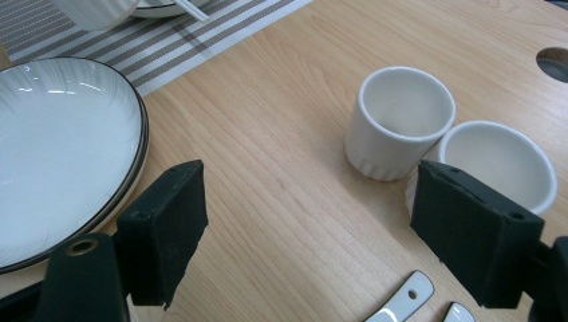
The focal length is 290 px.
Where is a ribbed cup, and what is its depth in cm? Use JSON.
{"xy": [401, 121], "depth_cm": 23.2}
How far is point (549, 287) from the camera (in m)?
0.061
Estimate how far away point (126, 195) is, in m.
0.207
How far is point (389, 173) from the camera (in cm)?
21.8
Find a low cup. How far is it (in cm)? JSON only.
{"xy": [494, 164], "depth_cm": 19.0}
